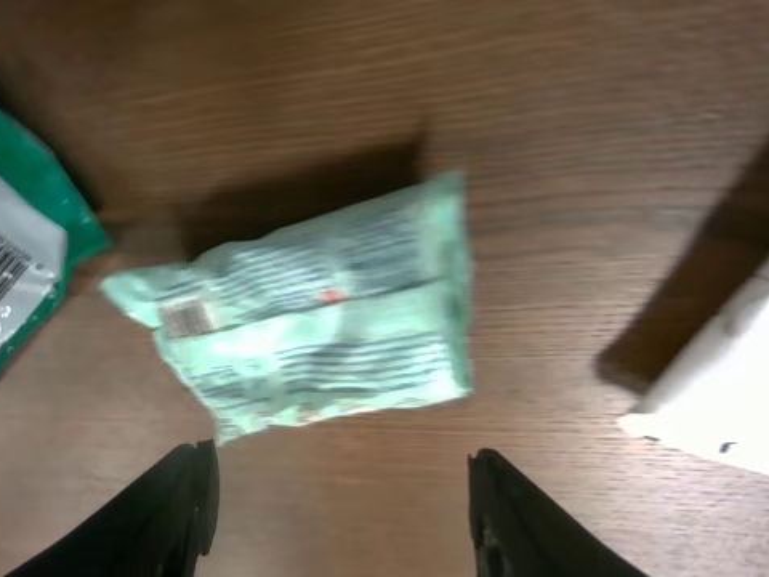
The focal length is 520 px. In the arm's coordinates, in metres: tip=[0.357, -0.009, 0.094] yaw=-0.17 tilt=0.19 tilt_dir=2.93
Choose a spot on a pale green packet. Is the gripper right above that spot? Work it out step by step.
Pale green packet: at (308, 322)
Spot straight below the gripper: (371, 318)
Gap right in the picture ~ -0.020 m
Gap up in the picture ~ -0.004 m
Picture right, in the arm's axes = (cos(yaw), sin(yaw)) = (cos(-0.17), sin(-0.17)) = (0.986, -0.169)
Picture up, in the arm's axes = (-sin(yaw), cos(yaw)) = (0.169, 0.986)
Move = gap right * picture right + gap up * picture up = -0.020 * (0.986, -0.169) + (-0.004) * (0.169, 0.986) = (-0.020, -0.001) m
New position = tip + move = (0.357, -0.009) + (-0.020, -0.001) = (0.337, -0.010) m
Length of the move = sqrt((-0.020)**2 + (-0.001)**2) = 0.02002 m
Lined up (within 0.02 m)? 0.02002 >= 0.02, so no
